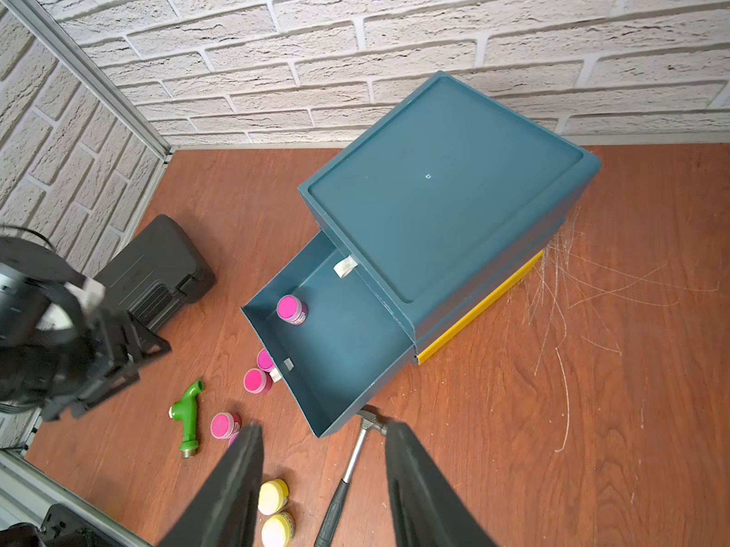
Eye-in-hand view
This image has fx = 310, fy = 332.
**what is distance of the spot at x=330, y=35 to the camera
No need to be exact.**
The camera is 47 centimeters from the spot at x=330, y=35.

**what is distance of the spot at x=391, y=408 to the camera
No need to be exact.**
The camera is 43 centimeters from the spot at x=391, y=408.

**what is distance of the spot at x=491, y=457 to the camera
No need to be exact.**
The camera is 40 centimeters from the spot at x=491, y=457.

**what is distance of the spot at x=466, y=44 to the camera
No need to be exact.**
The camera is 44 centimeters from the spot at x=466, y=44.

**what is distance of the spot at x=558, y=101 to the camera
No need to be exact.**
The camera is 50 centimeters from the spot at x=558, y=101.

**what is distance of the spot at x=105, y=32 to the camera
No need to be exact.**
The camera is 53 centimeters from the spot at x=105, y=32.

